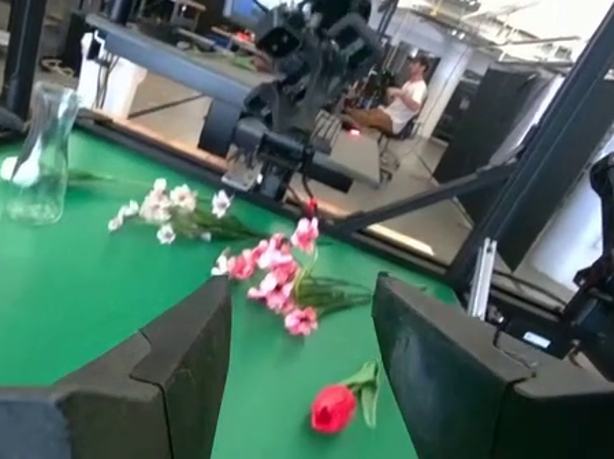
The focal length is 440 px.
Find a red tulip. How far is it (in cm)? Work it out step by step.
Position in the image: (332, 410)
Edges: (312, 409), (356, 409)
Size in pixels = 356 - 312 = 44 px
Real size: about 3.6 cm
Distance from the camera = focal length * real size / size in pixels = 440 * 3.6 / 44 = 36.0 cm
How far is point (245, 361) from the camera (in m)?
0.41
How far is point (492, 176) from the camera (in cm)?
70.8
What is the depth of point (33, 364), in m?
0.32
